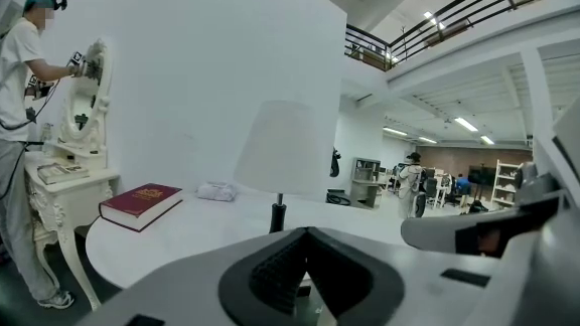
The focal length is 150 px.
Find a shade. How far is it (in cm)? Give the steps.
Position in the image: (284, 148)
Edges: (275, 191), (285, 101)
Span in the image = √((285 - 275)² + (191 - 101)²) = 91 px
Physical span ≈ 17.0 cm
Distance from the camera = focal length × physical span / span in the image = 150 × 17.0 / 91 = 28.0 cm
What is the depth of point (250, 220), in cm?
50.8
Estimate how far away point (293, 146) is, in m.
0.278
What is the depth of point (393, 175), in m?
4.912
